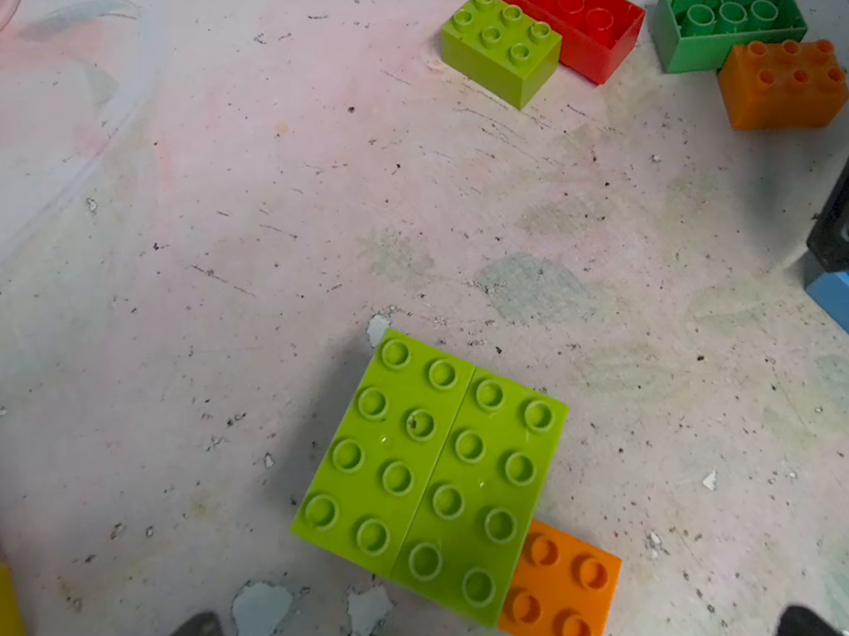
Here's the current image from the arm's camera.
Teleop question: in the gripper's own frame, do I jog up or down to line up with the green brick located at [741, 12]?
up
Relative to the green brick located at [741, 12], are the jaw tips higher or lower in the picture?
lower
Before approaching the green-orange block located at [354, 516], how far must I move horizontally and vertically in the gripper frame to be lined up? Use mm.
left 42 and down 36
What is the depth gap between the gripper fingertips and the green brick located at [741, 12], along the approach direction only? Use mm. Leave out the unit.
230
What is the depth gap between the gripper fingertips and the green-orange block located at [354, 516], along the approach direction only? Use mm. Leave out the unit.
54
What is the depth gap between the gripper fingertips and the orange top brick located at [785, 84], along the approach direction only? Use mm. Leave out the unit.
199
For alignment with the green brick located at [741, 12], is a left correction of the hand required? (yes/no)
no
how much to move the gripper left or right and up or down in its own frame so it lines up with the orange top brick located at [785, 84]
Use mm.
right 127 and up 56
